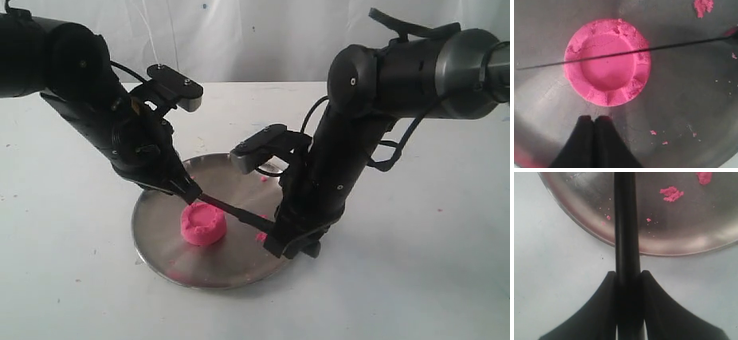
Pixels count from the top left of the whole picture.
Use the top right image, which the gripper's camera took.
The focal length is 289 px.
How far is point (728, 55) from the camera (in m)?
0.221
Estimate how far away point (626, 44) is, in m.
0.202
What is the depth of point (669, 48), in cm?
22.4
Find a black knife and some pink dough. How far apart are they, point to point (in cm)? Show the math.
Black knife: at (638, 49), depth ≈ 20.0 cm
Pink dough: at (607, 61), depth ≈ 20.4 cm
Gap across the image ≈ 2.3 cm
Depth gap = 20.4 - 20.0 = 0.4 cm
Straight-line distance = √(gap across the image² + depth gap²) = √(2.3² + 0.4²) = 2.3 cm
